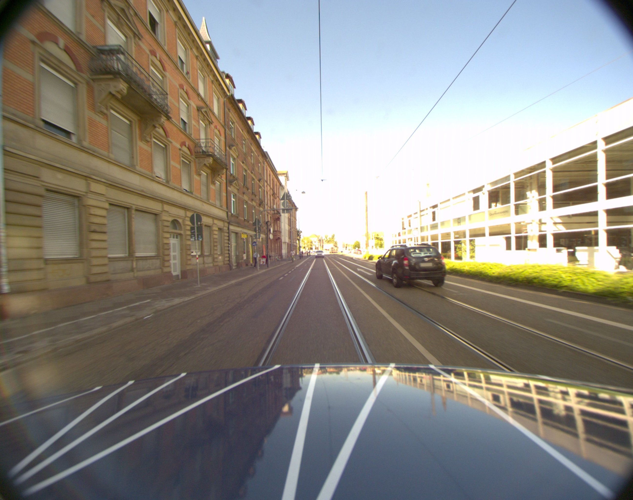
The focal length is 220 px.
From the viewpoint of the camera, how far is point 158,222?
10.5 meters

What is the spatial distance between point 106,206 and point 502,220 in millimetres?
21062

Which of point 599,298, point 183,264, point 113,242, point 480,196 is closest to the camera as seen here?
point 599,298

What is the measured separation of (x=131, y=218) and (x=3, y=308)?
466 cm

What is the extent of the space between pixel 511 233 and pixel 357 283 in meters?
14.2

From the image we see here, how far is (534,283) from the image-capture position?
7.65 m

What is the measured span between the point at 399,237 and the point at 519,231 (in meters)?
18.3

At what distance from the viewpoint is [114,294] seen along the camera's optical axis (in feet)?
26.3

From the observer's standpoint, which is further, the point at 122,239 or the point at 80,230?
the point at 122,239

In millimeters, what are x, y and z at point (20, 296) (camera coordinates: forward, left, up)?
(5543, 7403, -1095)

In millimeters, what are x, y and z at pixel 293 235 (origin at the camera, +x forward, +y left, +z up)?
(62217, 6827, 4626)

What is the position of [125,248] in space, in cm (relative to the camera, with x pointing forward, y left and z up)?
(890, 770, 16)

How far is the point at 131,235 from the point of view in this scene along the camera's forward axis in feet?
29.5

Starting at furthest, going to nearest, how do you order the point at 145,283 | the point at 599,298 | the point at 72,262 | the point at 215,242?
the point at 215,242 > the point at 145,283 > the point at 72,262 > the point at 599,298

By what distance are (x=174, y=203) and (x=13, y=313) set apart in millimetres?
7381

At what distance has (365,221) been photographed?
140 ft

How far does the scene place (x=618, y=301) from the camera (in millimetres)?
5523

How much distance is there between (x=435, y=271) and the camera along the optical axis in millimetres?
6852

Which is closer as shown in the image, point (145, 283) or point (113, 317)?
point (113, 317)

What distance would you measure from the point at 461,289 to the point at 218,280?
12273 millimetres

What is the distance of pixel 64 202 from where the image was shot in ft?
22.4

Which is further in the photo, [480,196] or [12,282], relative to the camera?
[480,196]

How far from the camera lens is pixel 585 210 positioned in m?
10.3
